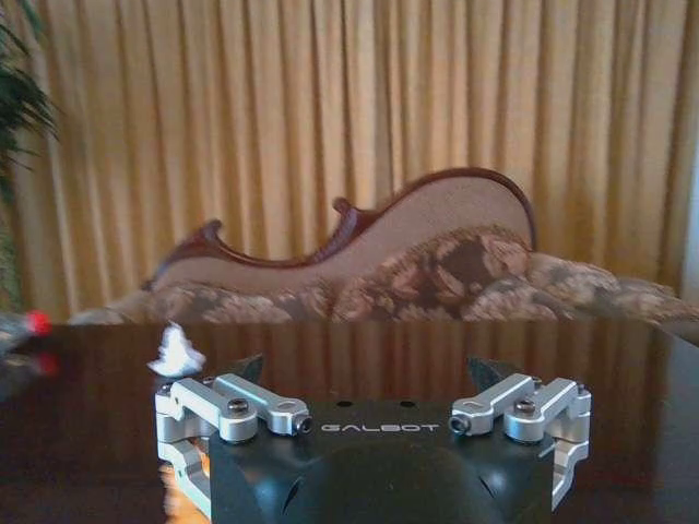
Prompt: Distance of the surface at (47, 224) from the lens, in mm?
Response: 2404 mm

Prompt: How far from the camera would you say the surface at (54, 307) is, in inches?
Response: 97.8 in

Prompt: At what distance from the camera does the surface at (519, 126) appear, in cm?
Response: 222.3 cm

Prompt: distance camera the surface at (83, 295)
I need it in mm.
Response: 2464 mm

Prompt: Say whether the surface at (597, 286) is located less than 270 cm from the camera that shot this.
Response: yes

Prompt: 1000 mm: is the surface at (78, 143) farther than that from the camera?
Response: yes

